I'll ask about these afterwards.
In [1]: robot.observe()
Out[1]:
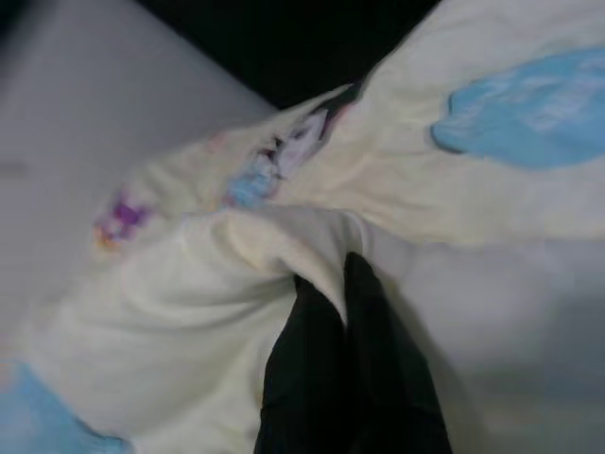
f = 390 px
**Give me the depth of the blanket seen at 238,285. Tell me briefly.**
Maybe 10.2 centimeters.

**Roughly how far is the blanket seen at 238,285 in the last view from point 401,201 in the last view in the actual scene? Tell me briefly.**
9.9 centimeters or so.

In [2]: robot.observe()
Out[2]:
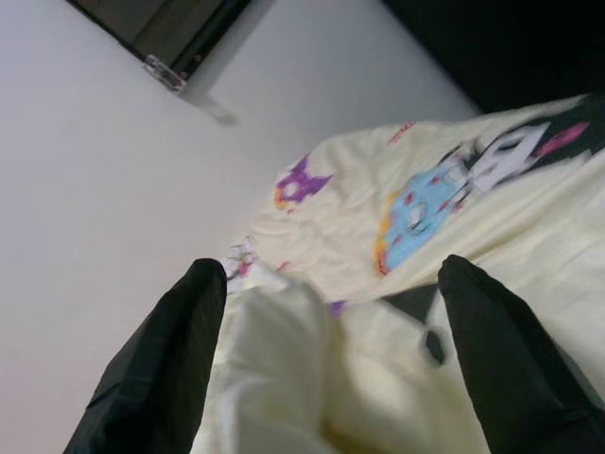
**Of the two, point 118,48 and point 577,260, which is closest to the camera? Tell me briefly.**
Point 577,260 is closer.

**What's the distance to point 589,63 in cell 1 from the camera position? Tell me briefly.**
15.3 centimeters.

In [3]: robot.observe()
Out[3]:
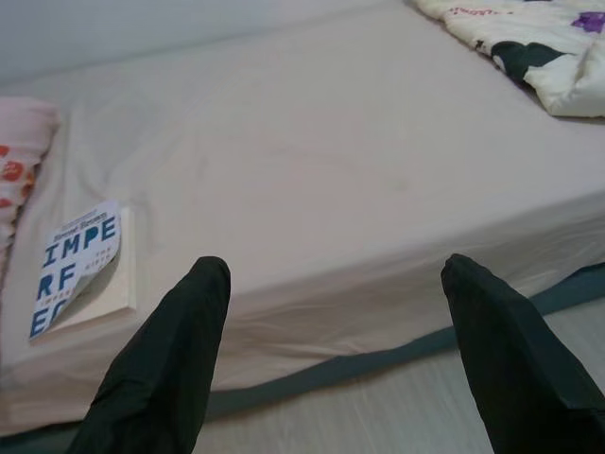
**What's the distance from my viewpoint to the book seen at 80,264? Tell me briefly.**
I'd say 58.5 centimeters.

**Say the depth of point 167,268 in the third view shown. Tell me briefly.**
Approximately 57.2 centimeters.

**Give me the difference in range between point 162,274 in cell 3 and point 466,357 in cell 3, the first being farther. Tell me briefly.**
It's 47.6 centimeters farther away.

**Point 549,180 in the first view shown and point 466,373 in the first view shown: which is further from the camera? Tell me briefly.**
Point 549,180 in the first view shown.

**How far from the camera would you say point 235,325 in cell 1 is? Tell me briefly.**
Looks like 11.1 centimeters.

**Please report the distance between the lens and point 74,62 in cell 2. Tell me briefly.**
It's about 75.4 centimeters away.

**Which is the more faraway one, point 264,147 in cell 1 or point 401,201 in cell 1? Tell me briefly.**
Point 264,147 in cell 1, I'd say.

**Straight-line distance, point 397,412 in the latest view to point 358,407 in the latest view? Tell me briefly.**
Best guess: 7.9 centimeters.

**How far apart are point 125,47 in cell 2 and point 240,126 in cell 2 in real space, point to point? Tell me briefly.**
26.8 centimeters or so.

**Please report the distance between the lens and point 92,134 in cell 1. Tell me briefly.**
Maybe 81.1 centimeters.

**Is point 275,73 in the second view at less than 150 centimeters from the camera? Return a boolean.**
True

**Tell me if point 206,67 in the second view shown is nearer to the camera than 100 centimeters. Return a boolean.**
True

